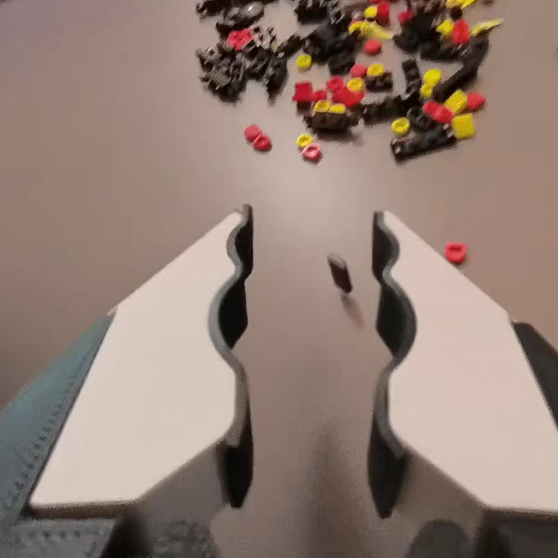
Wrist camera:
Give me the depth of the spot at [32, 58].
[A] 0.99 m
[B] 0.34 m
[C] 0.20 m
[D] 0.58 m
B
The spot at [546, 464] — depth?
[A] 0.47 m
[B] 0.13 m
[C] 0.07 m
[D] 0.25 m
C
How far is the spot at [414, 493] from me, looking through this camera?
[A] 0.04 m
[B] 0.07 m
B
